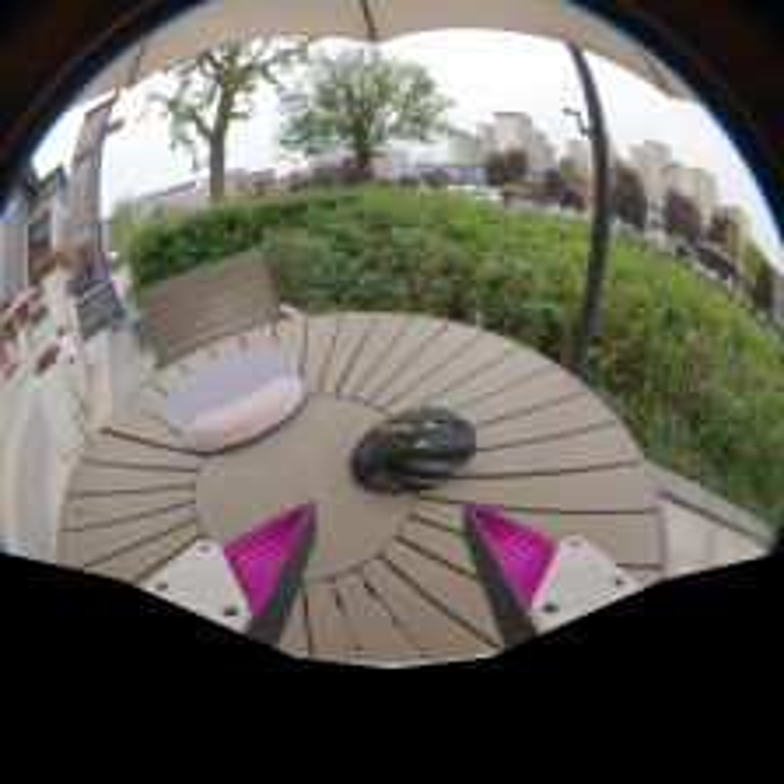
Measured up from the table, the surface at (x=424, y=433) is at 4 cm.
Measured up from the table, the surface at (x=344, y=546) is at 0 cm.
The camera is 25 cm above the table.
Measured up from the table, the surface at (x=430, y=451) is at 3 cm.
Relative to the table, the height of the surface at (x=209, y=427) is 2 cm.
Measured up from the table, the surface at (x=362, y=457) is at 2 cm.
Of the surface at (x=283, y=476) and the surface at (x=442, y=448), the surface at (x=283, y=476) is lower.
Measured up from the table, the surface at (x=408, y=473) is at 2 cm.
